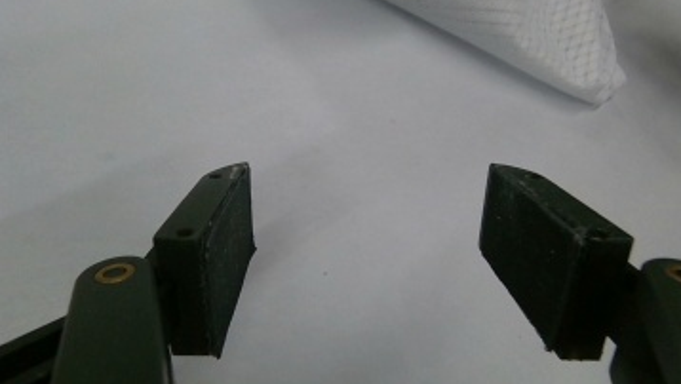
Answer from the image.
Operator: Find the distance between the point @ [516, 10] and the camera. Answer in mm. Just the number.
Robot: 208
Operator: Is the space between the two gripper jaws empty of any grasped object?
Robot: Yes, it is empty.
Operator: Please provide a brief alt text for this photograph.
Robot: Two dark gripper jaws are held open above a pale surface, with a white textured item at the upper right.
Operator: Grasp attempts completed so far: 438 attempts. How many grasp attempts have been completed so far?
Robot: 438 attempts
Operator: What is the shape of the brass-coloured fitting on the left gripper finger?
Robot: A round ring
